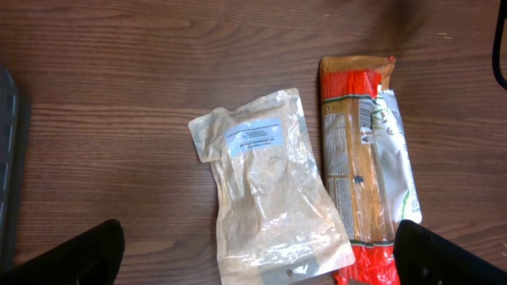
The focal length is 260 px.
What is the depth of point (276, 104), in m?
0.337
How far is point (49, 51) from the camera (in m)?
0.307
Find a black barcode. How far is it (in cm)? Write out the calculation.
Position in the image: (365, 102)
Opposite edges: (365, 99), (365, 130)
Size in pixels = 130 − 99 = 31 px
Real size ≈ 3.8 cm
Depth = focal length × real size / size in pixels = 260 × 3.8 / 31 = 31.9 cm
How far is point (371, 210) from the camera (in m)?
0.306
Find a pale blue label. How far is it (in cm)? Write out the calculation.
Position in the image: (254, 134)
Opposite edges: (226, 142), (280, 129)
Size in pixels = √((280 − 226)² + (142 − 129)²) = 56 px
Real size ≈ 7.1 cm
Depth = focal length × real size / size in pixels = 260 × 7.1 / 56 = 33.0 cm
